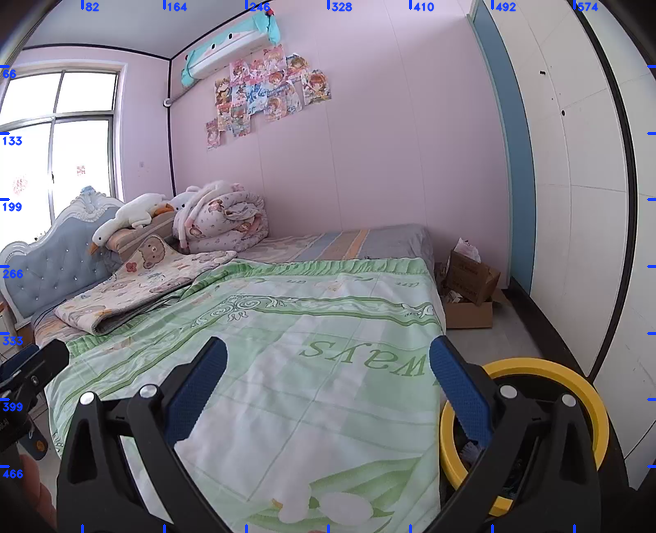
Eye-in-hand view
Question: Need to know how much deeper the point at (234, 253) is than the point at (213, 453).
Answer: 1.08 m

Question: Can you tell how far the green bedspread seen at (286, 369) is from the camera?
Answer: 0.39 m

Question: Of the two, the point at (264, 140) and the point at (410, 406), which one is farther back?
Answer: the point at (264, 140)

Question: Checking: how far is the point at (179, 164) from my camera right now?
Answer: 2.14 m

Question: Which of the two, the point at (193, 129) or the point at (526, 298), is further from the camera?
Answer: the point at (193, 129)

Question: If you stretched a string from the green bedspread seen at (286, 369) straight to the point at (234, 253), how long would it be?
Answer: 1.04 m

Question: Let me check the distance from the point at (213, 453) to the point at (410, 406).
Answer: 0.26 m

